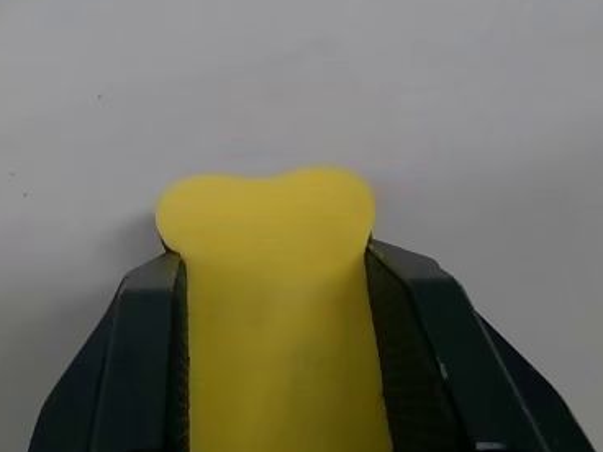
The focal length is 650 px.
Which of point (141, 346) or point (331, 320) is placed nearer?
point (141, 346)

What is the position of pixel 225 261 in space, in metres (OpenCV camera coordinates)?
(-0.012, 0.005, 0.097)

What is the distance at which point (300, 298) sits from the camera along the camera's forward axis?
0.10m

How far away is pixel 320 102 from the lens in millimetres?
147

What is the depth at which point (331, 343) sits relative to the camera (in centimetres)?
9.4

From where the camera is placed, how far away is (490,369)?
2.74 inches

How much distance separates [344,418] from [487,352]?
0.03m

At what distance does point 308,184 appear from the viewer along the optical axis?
0.345ft

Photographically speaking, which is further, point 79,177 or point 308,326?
point 79,177

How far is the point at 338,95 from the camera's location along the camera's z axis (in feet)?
0.49

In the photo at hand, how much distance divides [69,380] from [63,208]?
0.222 ft

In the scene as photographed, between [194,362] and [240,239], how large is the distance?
0.065 ft

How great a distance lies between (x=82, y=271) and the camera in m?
0.12

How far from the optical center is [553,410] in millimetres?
70

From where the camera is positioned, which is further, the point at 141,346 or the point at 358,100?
the point at 358,100

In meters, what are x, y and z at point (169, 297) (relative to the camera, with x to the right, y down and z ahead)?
(-0.015, 0.008, 0.074)

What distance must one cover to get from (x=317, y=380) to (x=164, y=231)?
31 millimetres

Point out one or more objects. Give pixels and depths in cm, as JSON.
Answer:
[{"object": "yellow eraser", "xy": [271, 313], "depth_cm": 9.5}]
